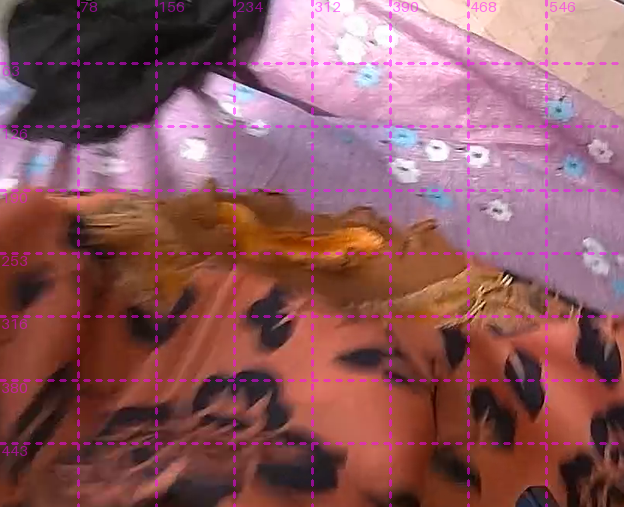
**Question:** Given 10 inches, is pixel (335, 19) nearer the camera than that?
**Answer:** no

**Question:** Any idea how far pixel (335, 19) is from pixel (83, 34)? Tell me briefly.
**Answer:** A straight line from pixel (335, 19) to pixel (83, 34) would be 8.3 inches long.

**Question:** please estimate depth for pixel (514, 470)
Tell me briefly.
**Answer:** The camera sees pixel (514, 470) at a depth of 4.8 inches.

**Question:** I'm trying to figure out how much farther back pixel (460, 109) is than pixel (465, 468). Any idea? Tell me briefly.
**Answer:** Relative to the camera, pixel (460, 109) is deeper than pixel (465, 468) by 9.1 inches.

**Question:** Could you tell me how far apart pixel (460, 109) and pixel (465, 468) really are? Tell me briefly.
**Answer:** A string stretched from pixel (460, 109) to pixel (465, 468) would measure 11.8 inches.

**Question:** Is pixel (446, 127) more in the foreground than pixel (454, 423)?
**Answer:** no

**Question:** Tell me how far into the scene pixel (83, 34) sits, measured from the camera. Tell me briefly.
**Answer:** Looking through the camera, pixel (83, 34) is about 13.7 inches away.

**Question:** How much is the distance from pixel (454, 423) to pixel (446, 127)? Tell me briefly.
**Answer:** distance from pixel (454, 423) to pixel (446, 127) is roughly 9.8 inches

